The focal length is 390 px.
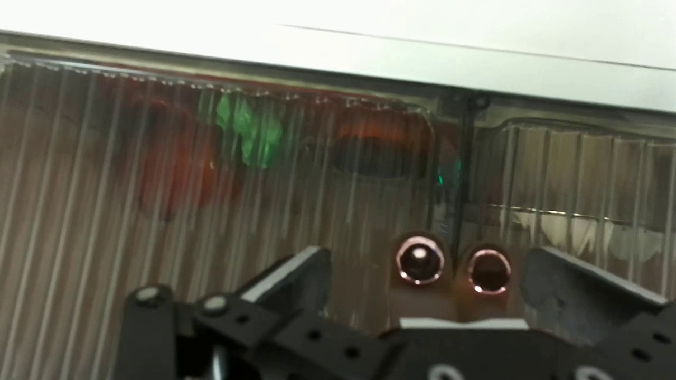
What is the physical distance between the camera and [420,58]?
140mm

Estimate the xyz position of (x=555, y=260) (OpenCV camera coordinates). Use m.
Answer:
(0.069, 0.022, 0.125)

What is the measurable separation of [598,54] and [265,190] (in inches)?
8.85

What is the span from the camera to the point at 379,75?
0.141 metres

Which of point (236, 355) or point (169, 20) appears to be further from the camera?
point (169, 20)

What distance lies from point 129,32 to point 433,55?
11.3 centimetres

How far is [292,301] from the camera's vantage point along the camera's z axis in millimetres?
114

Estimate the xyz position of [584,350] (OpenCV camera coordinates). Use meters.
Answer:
(0.049, 0.032, 0.078)

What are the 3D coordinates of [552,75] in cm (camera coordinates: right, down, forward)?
(7.5, -4.1, 13.7)

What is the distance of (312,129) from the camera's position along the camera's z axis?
0.949 ft

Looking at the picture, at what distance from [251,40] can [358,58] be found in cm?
4.0

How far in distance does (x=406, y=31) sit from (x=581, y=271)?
99 mm

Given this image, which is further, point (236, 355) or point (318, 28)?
point (318, 28)

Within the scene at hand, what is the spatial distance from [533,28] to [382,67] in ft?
0.179

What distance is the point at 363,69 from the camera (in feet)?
0.462

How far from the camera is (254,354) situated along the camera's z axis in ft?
0.283

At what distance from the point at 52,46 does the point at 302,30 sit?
0.099 meters

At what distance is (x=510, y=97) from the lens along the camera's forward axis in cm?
14.1

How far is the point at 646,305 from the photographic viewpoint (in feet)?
0.343

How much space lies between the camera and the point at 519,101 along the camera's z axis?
0.467 ft

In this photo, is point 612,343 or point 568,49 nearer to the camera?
point 612,343
